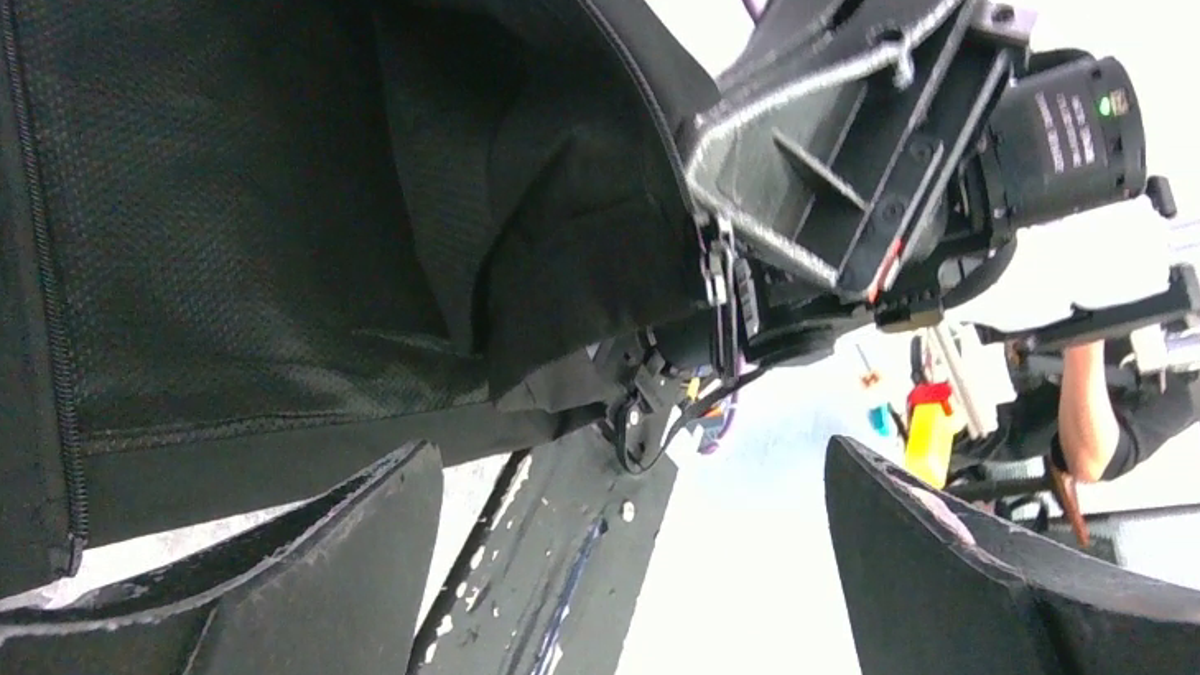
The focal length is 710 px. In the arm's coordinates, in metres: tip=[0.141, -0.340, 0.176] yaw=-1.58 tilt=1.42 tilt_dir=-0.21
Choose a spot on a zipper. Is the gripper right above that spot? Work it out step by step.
Zipper: at (63, 557)
Spot straight below the gripper: (245, 550)
Gap right in the image ≈ -0.049 m
Gap up in the image ≈ -0.009 m
Image right, in the arm's axes = (cos(yaw), sin(yaw)) = (cos(-1.58), sin(-1.58)) = (-0.009, -1.000)
Image up, in the arm's axes = (-sin(yaw), cos(yaw)) = (1.000, -0.009)
Move = gap right * image right + gap up * image up = -0.049 * (-0.009, -1.000) + (-0.009) * (1.000, -0.009) = (-0.009, 0.049) m
Goal = tip + move = (0.141, -0.340) + (-0.009, 0.049) = (0.132, -0.291) m
Distance to move = sqrt((-0.009)^2 + 0.049^2) = 0.050 m
Lined up (within 0.02 m)? 0.050 >= 0.02, so no
